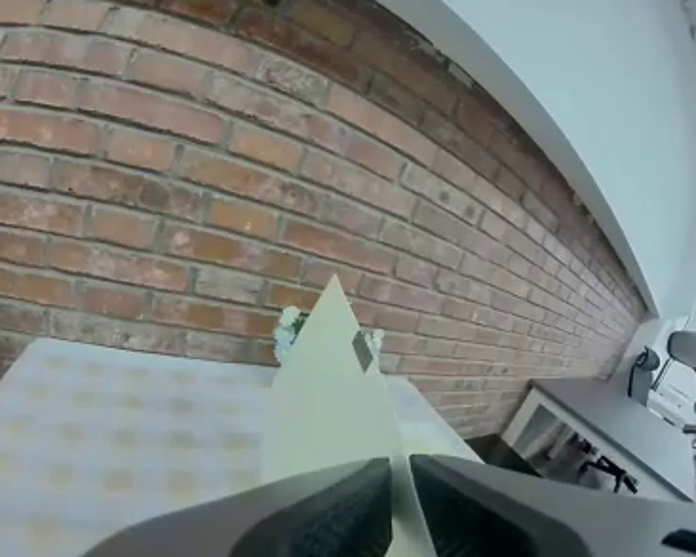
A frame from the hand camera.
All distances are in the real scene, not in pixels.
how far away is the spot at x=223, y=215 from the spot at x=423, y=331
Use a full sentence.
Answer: Measured in 3D, the distance from the spot at x=423, y=331 to the spot at x=223, y=215 is 51.1 cm.
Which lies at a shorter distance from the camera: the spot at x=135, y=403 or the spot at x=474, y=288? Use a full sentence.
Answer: Comparing the spot at x=135, y=403 and the spot at x=474, y=288, the smaller distance from the camera belongs to the spot at x=135, y=403.
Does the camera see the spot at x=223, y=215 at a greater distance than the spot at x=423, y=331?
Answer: No.
